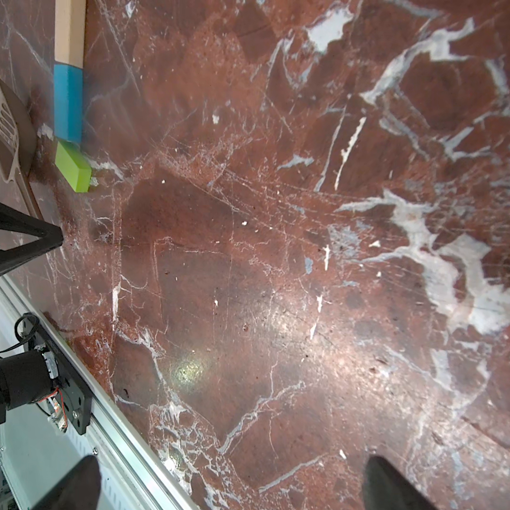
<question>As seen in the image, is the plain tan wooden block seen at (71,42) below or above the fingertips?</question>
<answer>Above</answer>
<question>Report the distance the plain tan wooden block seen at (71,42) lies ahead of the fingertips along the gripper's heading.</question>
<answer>0.280 m</answer>
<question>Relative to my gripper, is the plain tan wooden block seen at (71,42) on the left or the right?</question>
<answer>Left</answer>
